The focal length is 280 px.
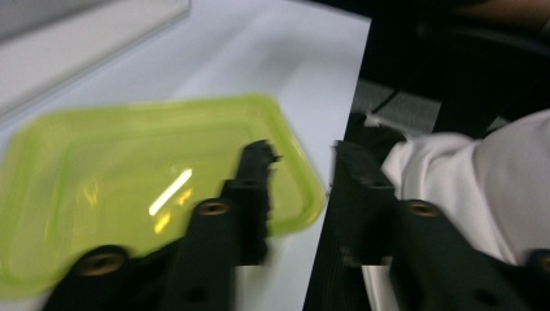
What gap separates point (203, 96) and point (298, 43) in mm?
186

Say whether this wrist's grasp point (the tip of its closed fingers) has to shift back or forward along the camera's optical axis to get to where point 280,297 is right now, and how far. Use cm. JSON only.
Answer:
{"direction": "forward", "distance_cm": 4.5}

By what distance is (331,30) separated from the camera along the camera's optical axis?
1.460 feet

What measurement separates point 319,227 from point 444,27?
1.036 feet

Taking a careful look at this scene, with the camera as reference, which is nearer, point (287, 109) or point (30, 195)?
point (30, 195)

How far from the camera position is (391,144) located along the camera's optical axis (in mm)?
303

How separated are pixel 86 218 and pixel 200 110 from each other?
12.4cm

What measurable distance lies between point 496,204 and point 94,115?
0.314m

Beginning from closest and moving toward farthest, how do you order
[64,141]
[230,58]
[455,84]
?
[64,141] → [230,58] → [455,84]

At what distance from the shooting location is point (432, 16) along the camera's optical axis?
36.4 centimetres

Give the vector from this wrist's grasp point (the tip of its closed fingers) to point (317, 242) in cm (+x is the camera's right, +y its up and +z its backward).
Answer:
(1.8, -5.0, -7.2)

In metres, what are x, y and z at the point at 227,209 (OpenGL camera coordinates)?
(-0.012, -0.013, -0.069)

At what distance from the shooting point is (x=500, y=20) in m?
0.321

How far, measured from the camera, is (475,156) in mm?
242

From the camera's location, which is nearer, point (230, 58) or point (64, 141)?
point (64, 141)

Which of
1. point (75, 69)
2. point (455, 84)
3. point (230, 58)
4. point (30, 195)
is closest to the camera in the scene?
point (30, 195)

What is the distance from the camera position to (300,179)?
21.7 centimetres

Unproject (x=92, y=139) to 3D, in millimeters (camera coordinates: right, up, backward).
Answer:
(-143, 13, -219)

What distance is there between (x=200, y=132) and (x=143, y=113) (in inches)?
1.99

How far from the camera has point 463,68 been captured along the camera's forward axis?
37.4 cm

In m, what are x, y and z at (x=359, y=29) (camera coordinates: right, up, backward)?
(0.142, 0.212, -0.469)

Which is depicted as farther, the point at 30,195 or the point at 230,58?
the point at 230,58

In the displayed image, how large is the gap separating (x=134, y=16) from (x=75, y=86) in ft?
0.454

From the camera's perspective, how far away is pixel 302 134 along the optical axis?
0.852ft

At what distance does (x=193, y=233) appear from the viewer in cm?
6.1

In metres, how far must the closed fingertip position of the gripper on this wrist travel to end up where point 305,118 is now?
0.170

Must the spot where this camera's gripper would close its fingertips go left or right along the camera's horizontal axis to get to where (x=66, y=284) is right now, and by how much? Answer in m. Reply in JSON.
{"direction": "left", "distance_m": 0.048}
